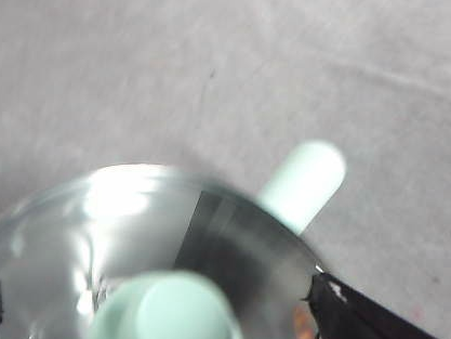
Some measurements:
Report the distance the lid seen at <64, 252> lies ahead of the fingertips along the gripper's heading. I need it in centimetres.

The lid seen at <64, 252> is 6.6 centimetres ahead.

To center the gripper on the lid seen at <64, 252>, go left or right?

Pretty sure it's left.

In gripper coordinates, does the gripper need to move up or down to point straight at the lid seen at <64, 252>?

Shift down.

